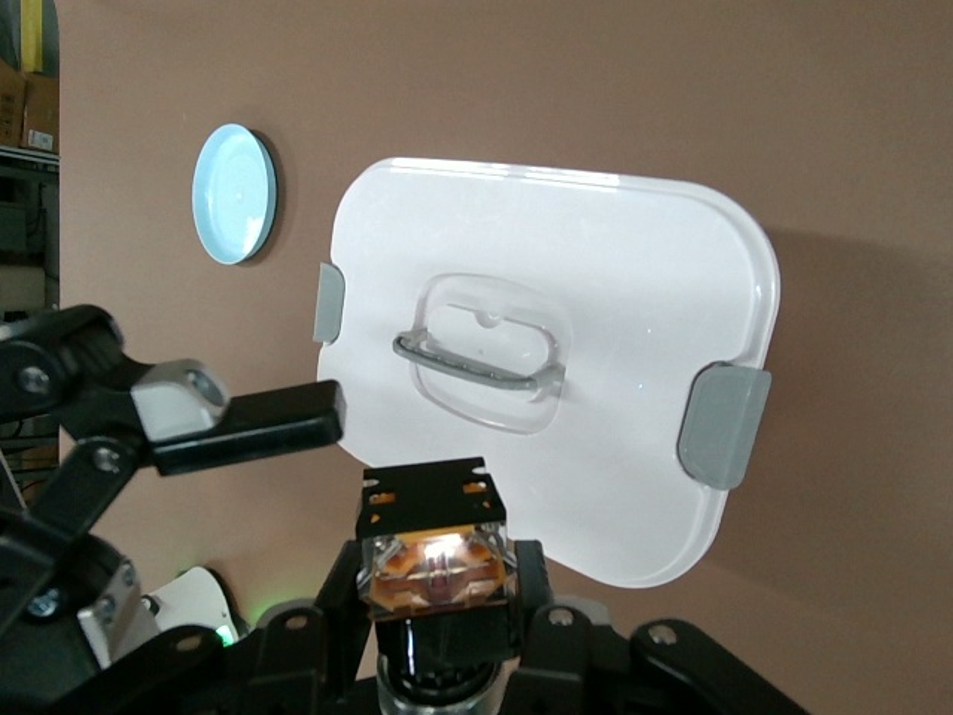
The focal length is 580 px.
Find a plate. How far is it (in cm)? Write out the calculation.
Position in the image: (233, 185)
Edges: (234, 124), (234, 262)
Size in pixels = 262 - 124 = 138 px
True size ≈ 18.4 cm
Distance from the camera = focal length · true size / size in pixels = 580 · 18.4 / 138 = 77.3 cm
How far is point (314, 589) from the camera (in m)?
0.764
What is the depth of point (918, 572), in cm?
37.9
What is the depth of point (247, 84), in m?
0.772
